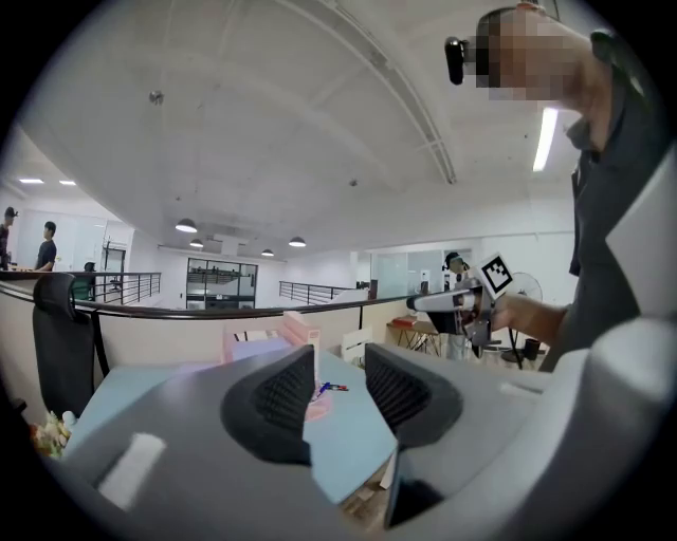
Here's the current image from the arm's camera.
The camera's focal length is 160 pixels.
Query: Which one's further back, the organizer located at (298, 330) or pixel (235, 247)?
Result: pixel (235, 247)
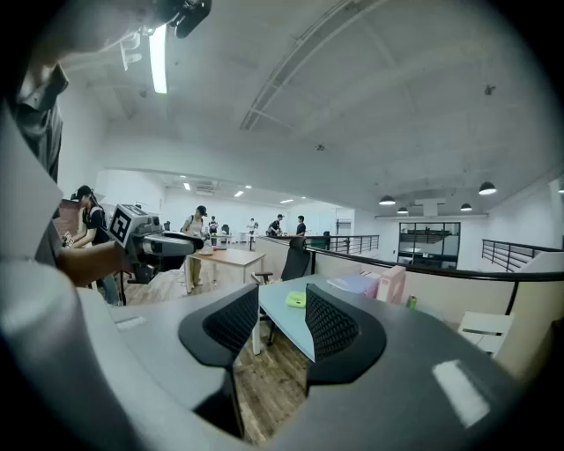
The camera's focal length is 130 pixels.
Query: Which one's further back, pixel (354, 118) or pixel (286, 279)?
Result: pixel (354, 118)
